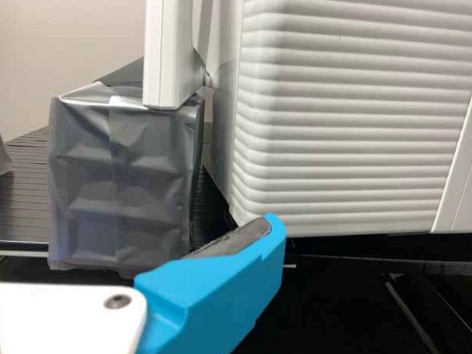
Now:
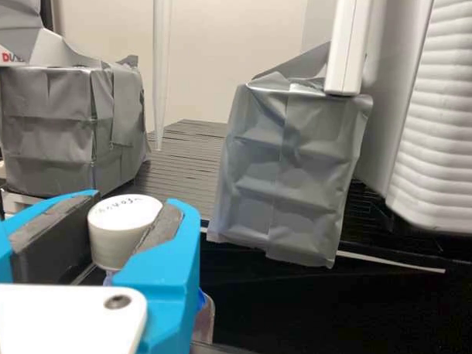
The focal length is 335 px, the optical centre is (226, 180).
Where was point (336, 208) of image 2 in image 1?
[180, 222]
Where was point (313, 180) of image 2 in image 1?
[152, 196]
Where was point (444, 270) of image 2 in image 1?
[295, 265]
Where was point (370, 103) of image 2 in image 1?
[193, 116]
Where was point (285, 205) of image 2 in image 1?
[129, 224]
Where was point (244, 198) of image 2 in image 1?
[82, 221]
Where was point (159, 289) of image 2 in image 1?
on the gripper
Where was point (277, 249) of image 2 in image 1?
[128, 269]
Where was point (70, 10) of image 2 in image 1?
out of view
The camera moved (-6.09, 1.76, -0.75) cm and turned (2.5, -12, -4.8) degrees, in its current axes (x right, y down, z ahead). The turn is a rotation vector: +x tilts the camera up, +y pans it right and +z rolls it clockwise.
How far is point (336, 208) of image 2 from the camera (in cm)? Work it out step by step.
In image 1: (180, 222)
Lens distortion: small
With the camera's turn undone = (180, 222) rotated by (-2.5, 12, 4.8) degrees = (246, 236)
Shift in x = 246 - 336 = -90 px
Pixels from centre = 246 - 226 = 20 px
Depth = (focal length * move right - pixels from centre * move ahead) / shift = (335 * (-6.09) - 20 * (-0.75)) / (-90) = (-2040.15 - (-15)) / (-90) = -2025.15 / (-90) = 22.5 cm
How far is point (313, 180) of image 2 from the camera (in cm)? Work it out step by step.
In image 1: (152, 196)
Lens distortion: small
With the camera's turn undone = (152, 196) rotated by (-2.5, 12, 4.8) degrees = (222, 207)
Shift in x = 222 - 313 = -91 px
Pixels from centre = 222 - 226 = -4 px
Depth = (focal length * move right - pixels from centre * move ahead) / shift = (335 * (-6.09) - (-4) * (-0.75)) / (-91) = (-2040.15 - 3) / (-91) = -2043.15 / (-91) = 22.5 cm
